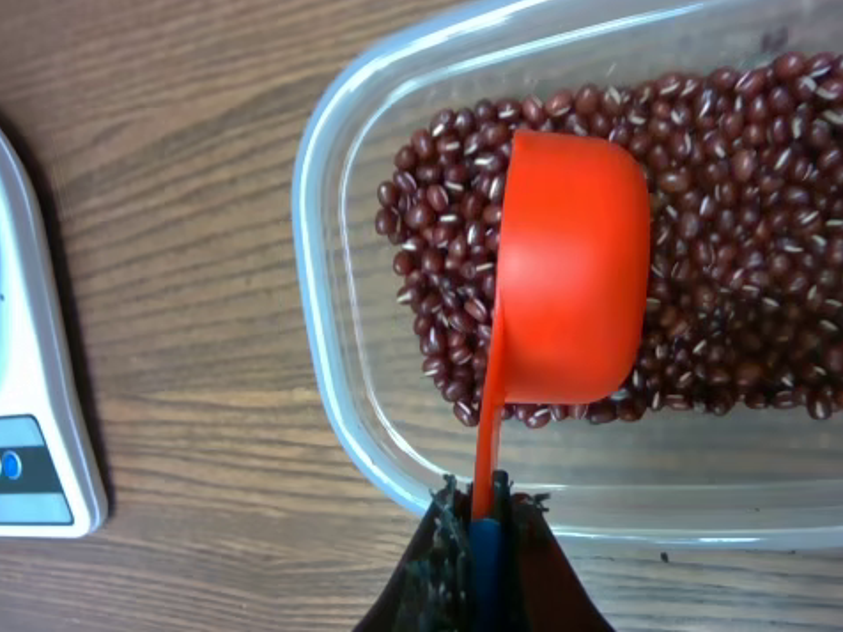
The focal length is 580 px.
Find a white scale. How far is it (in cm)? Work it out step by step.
Position in the image: (18, 473)
Opposite edges: (23, 170), (23, 535)
Apparent size = 535 - 170 = 365 px
Actual size ≈ 17.1 cm
Distance from the camera = focal length × actual size / apparent size = 580 × 17.1 / 365 = 27.2 cm
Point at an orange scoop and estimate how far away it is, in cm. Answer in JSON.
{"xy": [572, 254], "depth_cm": 11.4}
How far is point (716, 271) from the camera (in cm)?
15.7
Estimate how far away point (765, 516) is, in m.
0.181
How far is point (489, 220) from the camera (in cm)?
15.6
